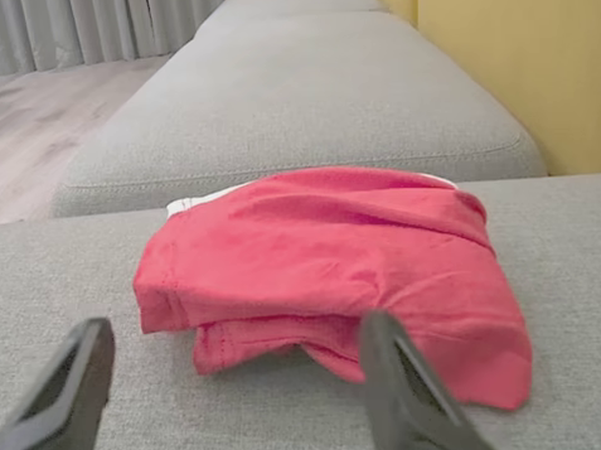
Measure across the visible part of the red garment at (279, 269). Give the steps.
True size ≈ 15.3 cm
Edges: (143, 254), (512, 297)
Size in pixels = √((512 − 143)² + (297 − 254)²) = 371 px
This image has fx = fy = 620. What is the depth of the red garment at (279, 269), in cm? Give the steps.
Distance = focal length × true size ÷ size in pixels = 620 × 15.3 ÷ 371 = 25.6 cm
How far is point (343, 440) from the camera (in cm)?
23.3
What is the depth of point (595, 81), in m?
0.608
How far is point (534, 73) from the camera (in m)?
0.748
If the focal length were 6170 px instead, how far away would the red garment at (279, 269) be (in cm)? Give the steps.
Distance = focal length × true size ÷ size in pixels = 6170 × 15.3 ÷ 371 = 254.5 cm
